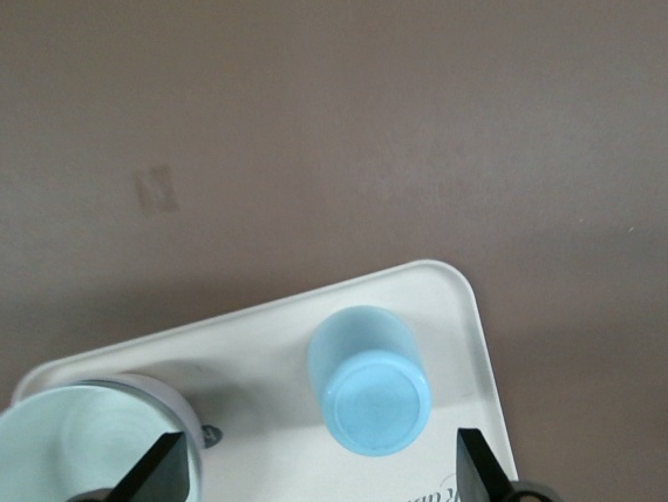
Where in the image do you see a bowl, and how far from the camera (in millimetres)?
column 80, row 448, 283 millimeters
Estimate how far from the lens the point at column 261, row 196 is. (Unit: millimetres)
305 millimeters
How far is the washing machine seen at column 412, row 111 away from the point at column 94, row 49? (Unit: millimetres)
The camera can't see the washing machine from here.
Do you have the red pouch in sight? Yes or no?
No
